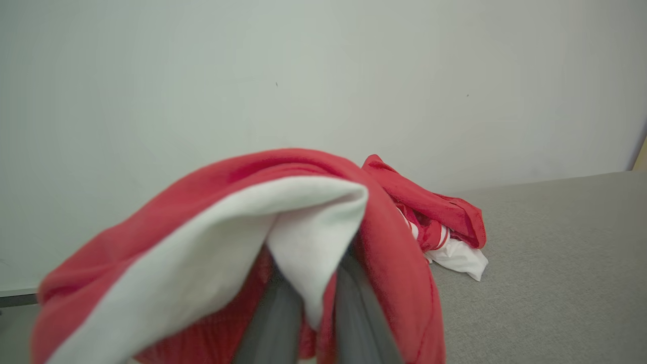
Find the depth of the spot at 78,188. [mm]
Approx. 636mm.
I'd like the distance from the camera to the spot at 468,222. [mm]
Approx. 298mm.
Judge whether the spot at 121,163 lies more than 350mm away from the camera. True or false?
True.
closer one? the spot at 492,75 / the spot at 67,91
The spot at 67,91.
From the camera's viewpoint, is the spot at 579,11 closer in than the spot at 501,210? True or false?
False.
